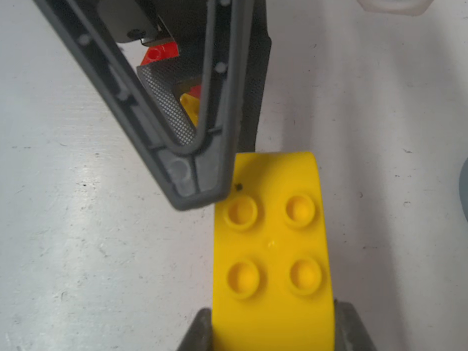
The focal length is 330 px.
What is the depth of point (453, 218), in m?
0.208
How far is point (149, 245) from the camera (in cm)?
18.5
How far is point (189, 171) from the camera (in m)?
0.086
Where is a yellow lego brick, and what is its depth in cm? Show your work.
Location: (274, 306)
Opposite edges: (213, 267), (328, 262)
Apparent span = √((328 − 213)² + (267 − 262)²) = 115 px
Actual span ≈ 3.0 cm
Distance from the camera = focal length × actual span ÷ apparent span = 330 × 3.0 ÷ 115 = 8.6 cm
